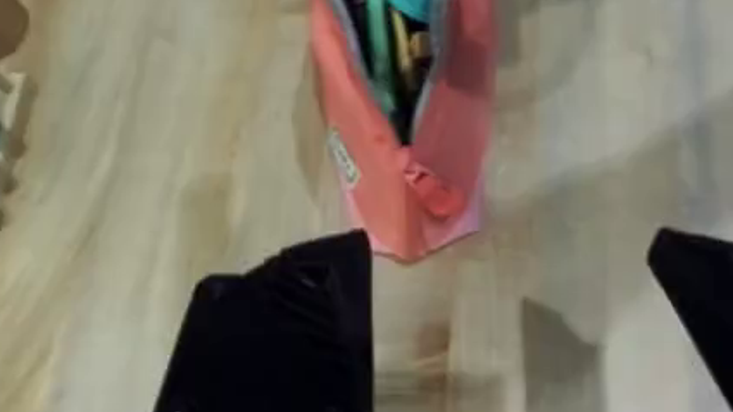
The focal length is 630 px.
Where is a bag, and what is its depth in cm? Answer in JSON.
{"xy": [411, 159], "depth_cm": 30.7}
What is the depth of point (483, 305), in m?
0.376
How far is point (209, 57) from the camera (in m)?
0.436
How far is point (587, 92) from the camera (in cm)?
41.9
